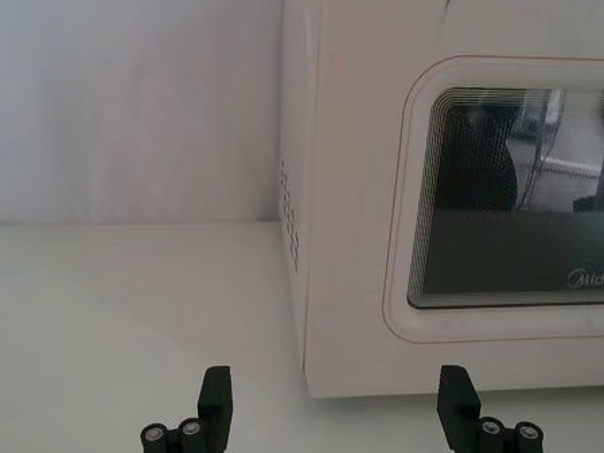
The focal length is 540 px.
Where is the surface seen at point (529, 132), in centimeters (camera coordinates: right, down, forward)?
(11.7, -4.9, 27.1)

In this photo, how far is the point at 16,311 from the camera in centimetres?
41.9

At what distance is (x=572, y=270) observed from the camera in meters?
0.31

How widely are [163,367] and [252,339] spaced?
68 mm

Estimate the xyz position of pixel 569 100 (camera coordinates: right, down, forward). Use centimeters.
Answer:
(13.4, -6.4, 26.3)

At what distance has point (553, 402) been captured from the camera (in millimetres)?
347

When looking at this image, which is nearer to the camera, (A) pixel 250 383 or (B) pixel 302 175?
(B) pixel 302 175

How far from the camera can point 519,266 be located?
0.996 feet

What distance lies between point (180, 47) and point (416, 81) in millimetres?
321

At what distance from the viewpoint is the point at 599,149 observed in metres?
0.28

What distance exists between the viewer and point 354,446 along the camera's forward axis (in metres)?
0.32

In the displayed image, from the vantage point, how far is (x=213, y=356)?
387mm

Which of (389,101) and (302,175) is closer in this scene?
(389,101)

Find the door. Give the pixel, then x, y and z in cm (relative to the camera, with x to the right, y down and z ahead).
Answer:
(554,200), at (13.9, -1.4, 29.2)

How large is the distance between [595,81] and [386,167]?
0.11 metres

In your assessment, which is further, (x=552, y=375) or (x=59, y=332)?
(x=59, y=332)

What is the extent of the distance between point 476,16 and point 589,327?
0.20m

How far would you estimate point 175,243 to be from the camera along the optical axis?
52.9cm
